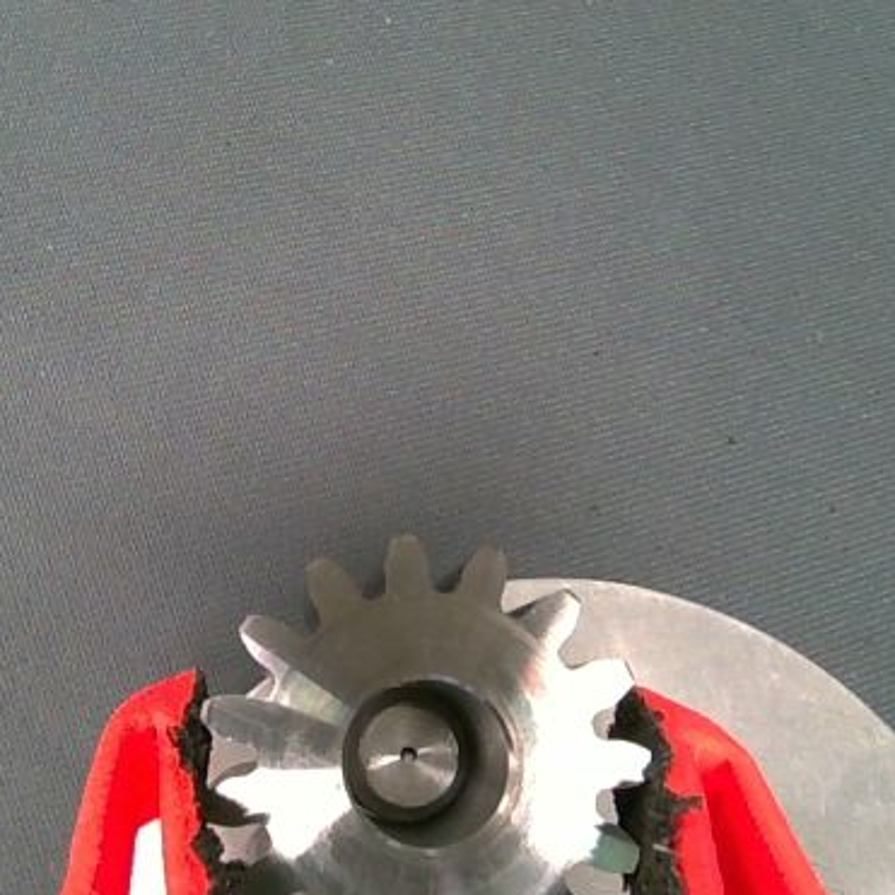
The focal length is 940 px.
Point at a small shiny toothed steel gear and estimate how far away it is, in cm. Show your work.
Position in the image: (435, 773)
Endpoints: (235, 803), (629, 743)
Apparent span = √((629 - 235)² + (803 - 743)²) = 399 px
Physical span ≈ 3.6 cm
Depth = focal length · physical span / apparent span = 940 · 3.6 / 399 = 8.5 cm
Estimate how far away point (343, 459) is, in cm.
13.7
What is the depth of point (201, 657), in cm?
12.8
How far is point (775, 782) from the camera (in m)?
0.12
